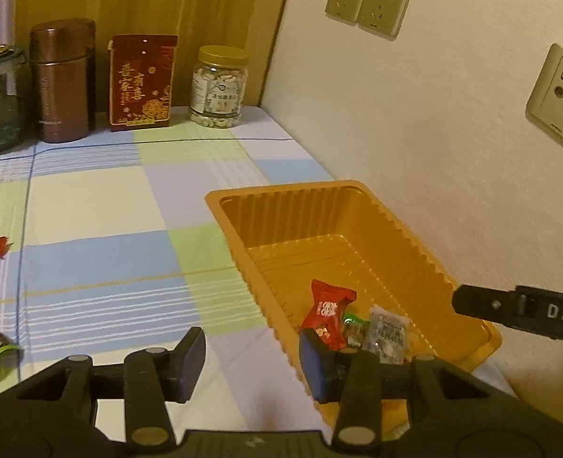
For this image, is pixel (150,125) less than 1300 millimeters away from the camera? Return a boolean. -> True
Estimate, in the real 3D scene, the distance from pixel (474,161) to pixel (240,9). A rough figure will do. -> Around 503 millimeters.
How much extra depth does pixel (250,45) have over pixel (524,304)? A rough figure will do. -> Around 498 millimeters.
Say which is more distant from the camera: pixel (140,184) or pixel (474,161). -> Pixel (140,184).
Pixel (173,63): more than 310 millimeters from the lens or not? Return a boolean. -> True
Can you tell how far pixel (240,9) is from the camera? A rough figure will do. -> Around 583 millimeters.
